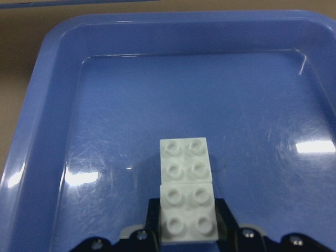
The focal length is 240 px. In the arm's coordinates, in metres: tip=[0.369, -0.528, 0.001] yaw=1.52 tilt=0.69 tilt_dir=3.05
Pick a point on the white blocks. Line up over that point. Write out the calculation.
White blocks: pixel (187, 178)
Going straight down, the gripper lands at: (187, 215)
Error right in the image ≈ -0.001 m
Error up in the image ≈ 0.018 m
Image right, in the arm's axes = (cos(yaw), sin(yaw)) = (cos(1.52), sin(1.52)) = (0.051, 0.999)
Image up, in the arm's axes = (-sin(yaw), cos(yaw)) = (-0.999, 0.051)
Move = error right · image right + error up · image up = -0.001 · (0.051, 0.999) + 0.018 · (-0.999, 0.051) = (-0.018, 0.000) m
Target = tip + move = (0.369, -0.528) + (-0.018, 0.000) = (0.351, -0.528) m
Distance to move = √((-0.018)² + 0.000²) = 0.018 m
Already lined up (within 0.02 m)? 0.018 < 0.02, so yes
